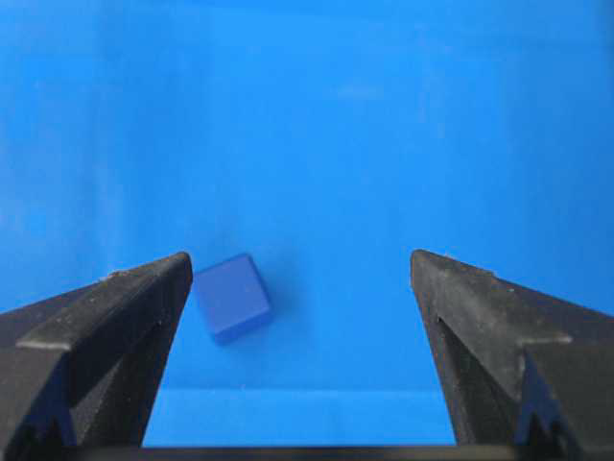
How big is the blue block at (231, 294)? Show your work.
True size ≈ 4.5 cm
Edges: (219, 264), (246, 331)
Size in the image = sqrt((246 - 219)^2 + (331 - 264)^2) = 72 px
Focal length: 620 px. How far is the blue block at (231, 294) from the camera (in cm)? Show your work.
Distance from the camera = focal length * true size / size in the image = 620 * 4.5 / 72 = 38.8 cm
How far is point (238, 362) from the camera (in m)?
0.394
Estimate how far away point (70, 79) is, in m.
0.450
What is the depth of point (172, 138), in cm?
44.2
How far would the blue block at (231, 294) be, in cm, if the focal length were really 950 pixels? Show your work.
Distance from the camera = focal length * true size / size in the image = 950 * 4.5 / 72 = 59.4 cm
